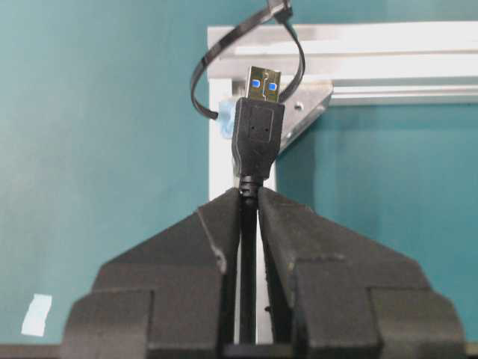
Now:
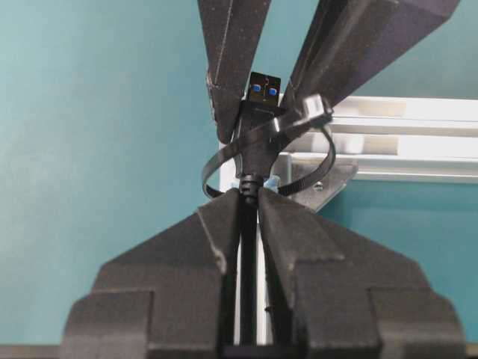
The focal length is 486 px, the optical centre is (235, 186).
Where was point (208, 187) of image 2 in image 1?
[196, 101]
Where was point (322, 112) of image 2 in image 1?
[282, 6]
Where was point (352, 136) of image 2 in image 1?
[327, 60]
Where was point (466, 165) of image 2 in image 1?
[435, 82]
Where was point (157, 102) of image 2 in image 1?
[148, 46]
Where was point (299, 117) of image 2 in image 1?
[263, 12]
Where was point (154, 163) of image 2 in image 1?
[148, 101]
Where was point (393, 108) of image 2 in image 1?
[364, 33]
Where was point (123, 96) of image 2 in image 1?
[117, 43]
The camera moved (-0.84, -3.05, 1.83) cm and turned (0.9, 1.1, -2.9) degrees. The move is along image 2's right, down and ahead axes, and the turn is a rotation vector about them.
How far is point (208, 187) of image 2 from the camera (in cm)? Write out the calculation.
Same point in image 1: (196, 101)
Lens distortion: small
Without the rotation = (196, 101) rotated by (-0.9, -1.1, 2.9) degrees = (191, 107)
Disparity in y = 107 - 187 = -80 px
Pixels from centre = 107 - 186 = -79 px
Depth = (focal length · move down - pixels from centre · move ahead) / disparity = (486 · (-3.05) - (-79) · 1.83) / (-80) = (-1482.3 - (-144.57)) / (-80) = -1337.73 / (-80) = 16.7 cm
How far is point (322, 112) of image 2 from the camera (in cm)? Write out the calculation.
Same point in image 1: (282, 6)
Lens distortion: small
Without the rotation = (282, 6) rotated by (-0.9, -1.1, 2.9) degrees = (281, 17)
Disparity in y = 17 - 112 = -95 px
Pixels from centre = 17 - 186 = -169 px
Depth = (focal length · move down - pixels from centre · move ahead) / disparity = (486 · (-3.05) - (-169) · 1.83) / (-95) = (-1482.3 - (-309.27)) / (-95) = -1173.03 / (-95) = 12.3 cm
